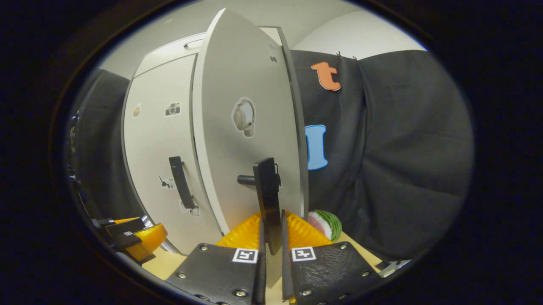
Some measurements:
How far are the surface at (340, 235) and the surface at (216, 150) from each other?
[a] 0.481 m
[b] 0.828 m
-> a
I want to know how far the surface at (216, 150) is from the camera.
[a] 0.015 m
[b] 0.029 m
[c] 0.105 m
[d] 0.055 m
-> c
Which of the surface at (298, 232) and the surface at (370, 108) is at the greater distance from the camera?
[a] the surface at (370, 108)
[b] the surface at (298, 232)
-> a
